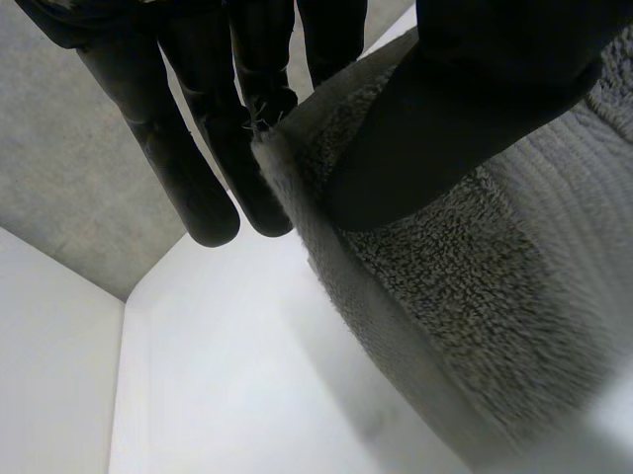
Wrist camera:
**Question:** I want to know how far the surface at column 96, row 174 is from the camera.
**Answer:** Maybe 63.2 centimetres.

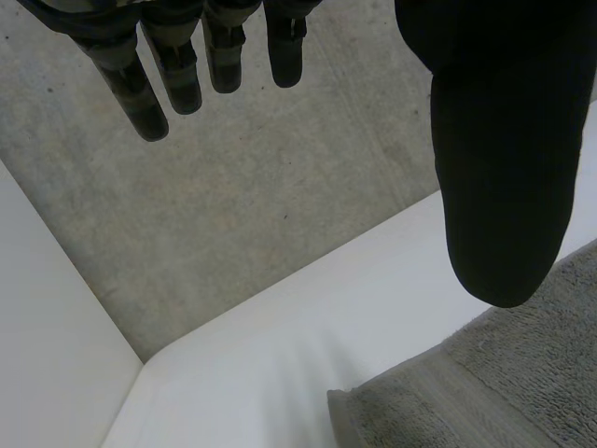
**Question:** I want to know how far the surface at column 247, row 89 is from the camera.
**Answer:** Maybe 63.0 centimetres.

